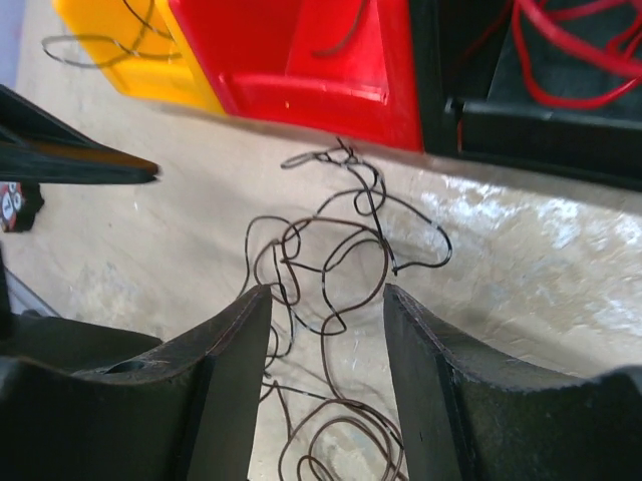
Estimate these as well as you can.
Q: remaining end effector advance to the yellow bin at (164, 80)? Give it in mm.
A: That'd be 152 mm.
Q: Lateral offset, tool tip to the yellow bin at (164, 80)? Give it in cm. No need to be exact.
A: For the yellow bin at (164, 80): 10 cm left.
